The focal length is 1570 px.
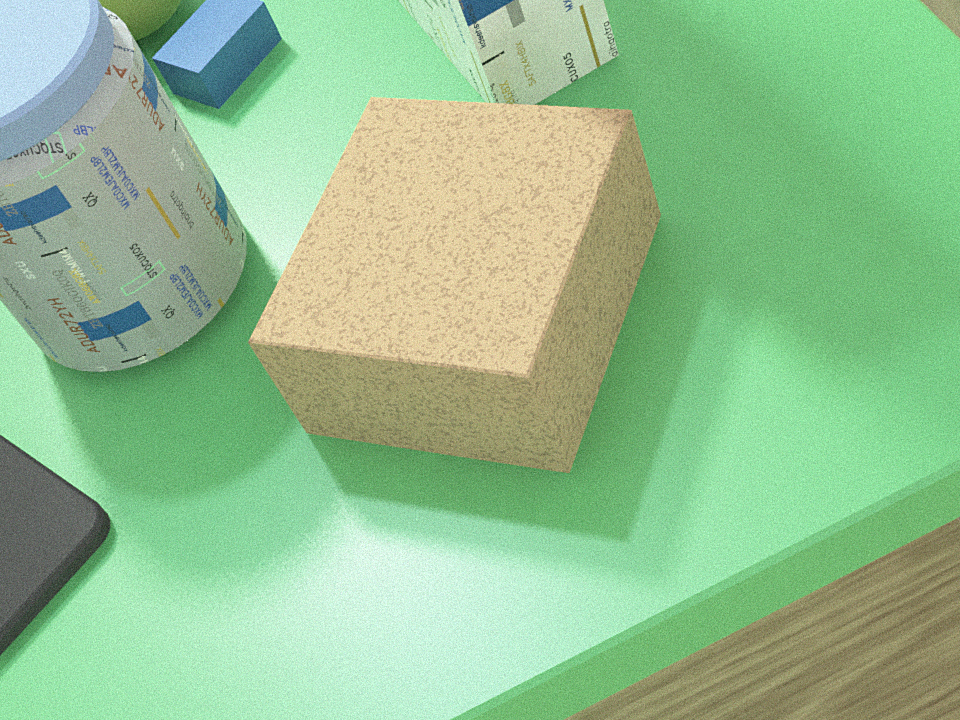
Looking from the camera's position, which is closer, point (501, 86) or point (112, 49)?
point (112, 49)

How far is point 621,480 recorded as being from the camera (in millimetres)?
488

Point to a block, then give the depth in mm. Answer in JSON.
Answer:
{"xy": [217, 50], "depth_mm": 641}

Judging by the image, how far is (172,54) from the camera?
648 mm

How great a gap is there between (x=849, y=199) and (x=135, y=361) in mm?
257

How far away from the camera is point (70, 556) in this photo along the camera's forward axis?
521 millimetres

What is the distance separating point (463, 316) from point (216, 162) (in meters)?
0.20

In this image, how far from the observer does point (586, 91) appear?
59.7cm

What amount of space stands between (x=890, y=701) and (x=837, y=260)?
0.85m

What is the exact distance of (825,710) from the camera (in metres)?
1.28

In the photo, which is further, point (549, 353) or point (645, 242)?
point (645, 242)

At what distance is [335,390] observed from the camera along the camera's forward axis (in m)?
0.50

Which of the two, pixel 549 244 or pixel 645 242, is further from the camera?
pixel 645 242

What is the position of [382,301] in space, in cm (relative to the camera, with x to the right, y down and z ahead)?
(-3.0, -1.8, 48.8)

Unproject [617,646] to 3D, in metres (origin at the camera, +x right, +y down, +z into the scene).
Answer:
(0.040, 0.084, 0.458)

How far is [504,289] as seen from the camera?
47.7cm

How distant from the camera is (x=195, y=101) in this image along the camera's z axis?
0.66 metres

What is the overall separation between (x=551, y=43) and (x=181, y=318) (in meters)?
0.17
